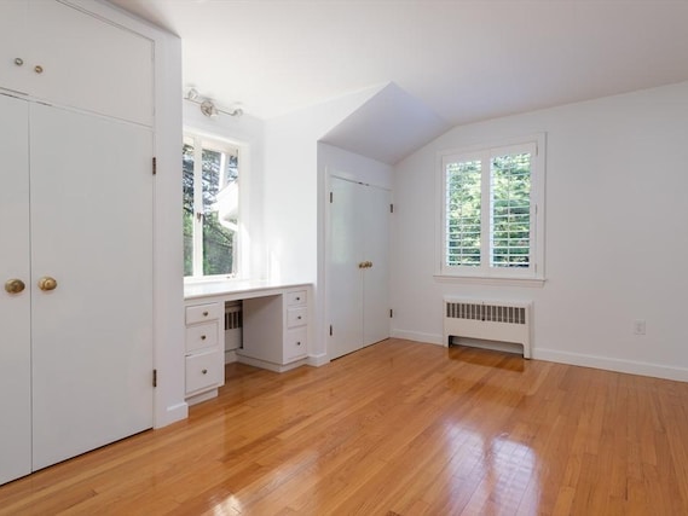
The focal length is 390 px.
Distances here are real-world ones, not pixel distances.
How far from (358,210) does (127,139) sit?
2.42 meters

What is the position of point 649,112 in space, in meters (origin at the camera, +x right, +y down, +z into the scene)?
(2.64, -1.25, 3.32)

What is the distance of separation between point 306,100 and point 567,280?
302 cm

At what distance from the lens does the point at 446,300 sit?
431 cm

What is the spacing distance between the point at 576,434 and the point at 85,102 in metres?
3.34

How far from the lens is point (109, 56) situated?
2.13 meters

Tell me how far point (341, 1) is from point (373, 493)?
8.31 feet

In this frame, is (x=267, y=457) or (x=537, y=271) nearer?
(x=267, y=457)

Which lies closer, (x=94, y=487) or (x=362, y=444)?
(x=94, y=487)

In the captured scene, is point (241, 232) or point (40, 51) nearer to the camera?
point (40, 51)

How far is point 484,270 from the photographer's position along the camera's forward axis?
13.5ft

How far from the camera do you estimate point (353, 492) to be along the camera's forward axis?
68.7 inches

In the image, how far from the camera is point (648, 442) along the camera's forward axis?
2183 mm

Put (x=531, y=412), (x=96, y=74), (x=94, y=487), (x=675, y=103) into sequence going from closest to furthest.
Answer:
1. (x=94, y=487)
2. (x=96, y=74)
3. (x=531, y=412)
4. (x=675, y=103)

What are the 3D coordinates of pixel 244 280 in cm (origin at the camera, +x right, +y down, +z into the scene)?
(-99, 23, 385)

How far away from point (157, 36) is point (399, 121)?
2.22m

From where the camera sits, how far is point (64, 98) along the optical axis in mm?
1979

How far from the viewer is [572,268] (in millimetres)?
3679

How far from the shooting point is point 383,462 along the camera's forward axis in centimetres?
199

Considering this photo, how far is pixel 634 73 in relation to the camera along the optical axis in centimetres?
302

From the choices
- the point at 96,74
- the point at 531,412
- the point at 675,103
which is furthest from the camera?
the point at 675,103

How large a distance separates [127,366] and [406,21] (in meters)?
2.65

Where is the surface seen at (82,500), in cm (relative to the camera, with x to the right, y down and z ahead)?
(-113, 105, 168)
